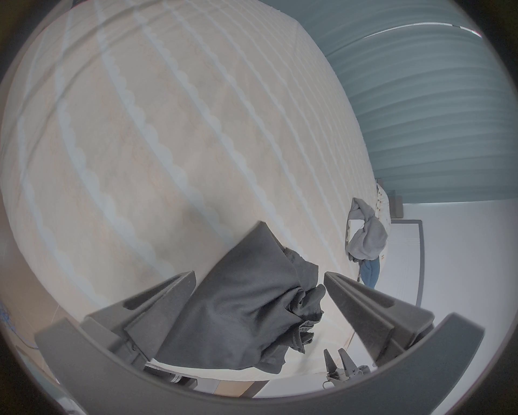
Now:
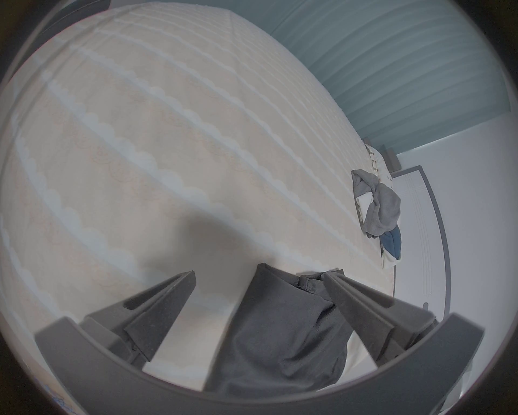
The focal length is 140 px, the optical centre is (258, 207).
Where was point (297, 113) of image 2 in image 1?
[323, 134]
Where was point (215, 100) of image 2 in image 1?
[268, 102]
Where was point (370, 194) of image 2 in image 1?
[362, 221]
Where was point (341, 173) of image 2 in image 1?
[342, 194]
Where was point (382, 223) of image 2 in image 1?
[364, 249]
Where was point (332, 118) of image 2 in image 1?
[353, 148]
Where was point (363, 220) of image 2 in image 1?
[348, 241]
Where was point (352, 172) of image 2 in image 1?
[353, 198]
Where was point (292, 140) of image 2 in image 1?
[311, 152]
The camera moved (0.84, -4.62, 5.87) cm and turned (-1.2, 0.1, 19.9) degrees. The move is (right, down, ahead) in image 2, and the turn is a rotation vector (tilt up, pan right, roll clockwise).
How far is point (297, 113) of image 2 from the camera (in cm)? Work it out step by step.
Match in image 1: (323, 134)
Lens distortion: too large to triangulate
Depth: about 28.6 cm
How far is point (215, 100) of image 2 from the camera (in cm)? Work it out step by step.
Match in image 1: (268, 102)
Lens distortion: too large to triangulate
Depth: about 15.8 cm
